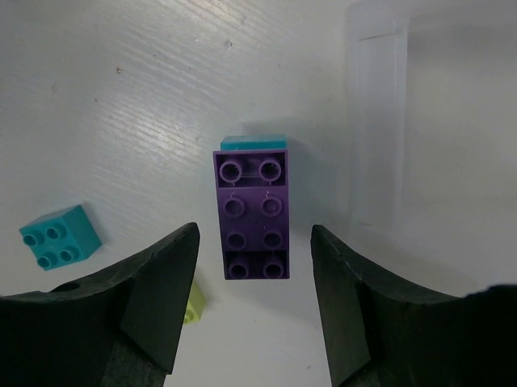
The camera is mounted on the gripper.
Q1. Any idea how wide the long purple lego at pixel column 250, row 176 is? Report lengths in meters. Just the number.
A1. 0.030

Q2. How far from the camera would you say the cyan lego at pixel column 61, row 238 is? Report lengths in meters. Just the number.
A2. 0.189

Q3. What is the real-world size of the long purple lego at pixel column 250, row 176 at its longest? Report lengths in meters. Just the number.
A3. 0.058

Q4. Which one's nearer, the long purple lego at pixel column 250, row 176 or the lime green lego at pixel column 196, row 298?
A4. long purple lego

